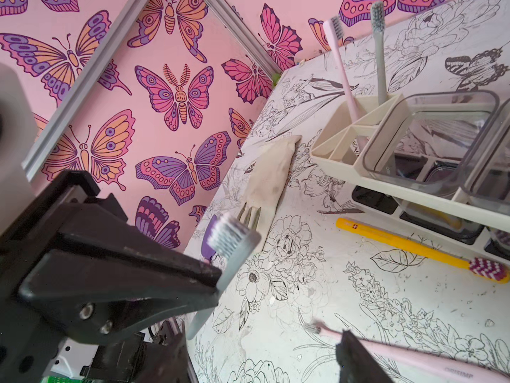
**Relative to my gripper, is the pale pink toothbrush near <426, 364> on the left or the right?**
Right, as far as I can tell.

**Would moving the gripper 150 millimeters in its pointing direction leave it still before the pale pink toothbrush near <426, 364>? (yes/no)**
No.

